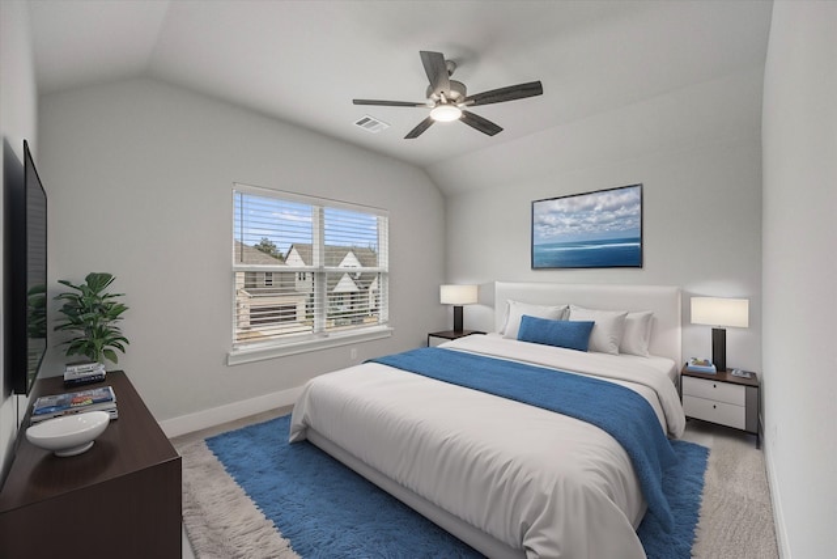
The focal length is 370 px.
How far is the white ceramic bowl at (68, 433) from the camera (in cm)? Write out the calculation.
Endpoints: (26, 438), (109, 422)
Real span ≈ 31.2 cm
Span in pixels = √((109 − 26)² + (438 − 422)²) = 85 px
Distance = focal length × real span / span in pixels = 370 × 31.2 / 85 = 135.8 cm
